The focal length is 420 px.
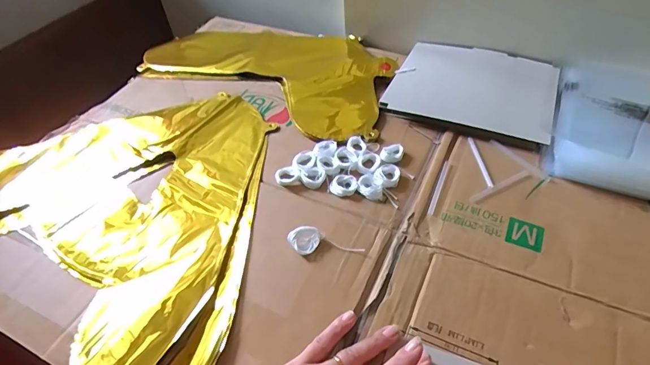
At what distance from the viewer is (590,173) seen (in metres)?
0.462

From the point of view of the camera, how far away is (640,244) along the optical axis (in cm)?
40.4

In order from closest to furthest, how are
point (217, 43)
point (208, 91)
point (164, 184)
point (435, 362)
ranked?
point (435, 362) → point (164, 184) → point (208, 91) → point (217, 43)

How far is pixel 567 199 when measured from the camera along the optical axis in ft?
1.474

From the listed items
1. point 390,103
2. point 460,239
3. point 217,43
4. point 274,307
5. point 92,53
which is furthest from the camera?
point 92,53

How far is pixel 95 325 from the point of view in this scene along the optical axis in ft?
1.219

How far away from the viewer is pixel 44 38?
0.941 m

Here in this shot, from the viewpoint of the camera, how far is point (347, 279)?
1.306 ft

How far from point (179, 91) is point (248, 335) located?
0.413m

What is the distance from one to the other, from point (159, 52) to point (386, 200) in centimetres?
50.6

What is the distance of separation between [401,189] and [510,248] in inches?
4.99

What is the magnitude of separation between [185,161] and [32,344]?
0.780 ft

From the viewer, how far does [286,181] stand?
0.482m

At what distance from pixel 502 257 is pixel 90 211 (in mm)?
441

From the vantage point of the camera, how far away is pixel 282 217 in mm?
450

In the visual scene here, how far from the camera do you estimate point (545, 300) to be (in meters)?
0.372

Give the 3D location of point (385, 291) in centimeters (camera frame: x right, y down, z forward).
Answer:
(5.6, 10.1, 39.0)

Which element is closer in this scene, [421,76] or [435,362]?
[435,362]

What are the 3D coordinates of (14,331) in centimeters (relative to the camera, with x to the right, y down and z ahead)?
(-28.5, 13.7, 38.6)

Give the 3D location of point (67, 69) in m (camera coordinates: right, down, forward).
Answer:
(-0.638, -0.281, 1.041)

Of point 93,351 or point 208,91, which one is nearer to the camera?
point 93,351

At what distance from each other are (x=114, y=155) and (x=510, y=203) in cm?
47.1

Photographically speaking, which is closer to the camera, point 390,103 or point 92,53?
point 390,103
